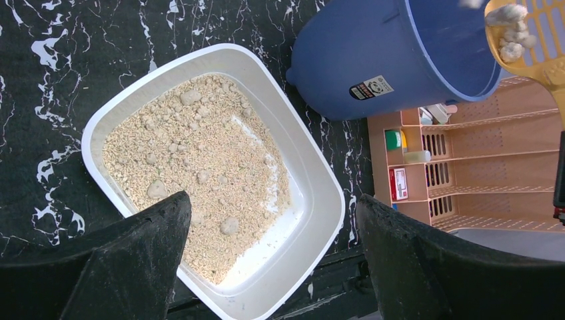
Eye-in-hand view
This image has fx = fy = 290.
Prompt: Suppose a sheet of paper hides the photo's right half. Would most of the yellow slotted plastic scoop located at column 546, row 70 be hidden?
Response: Yes.

Prompt: What sign is the yellow slotted plastic scoop located at column 546, row 70's horizontal offset from centre if rightward counts as positive, negative or positive?
Response: Positive.

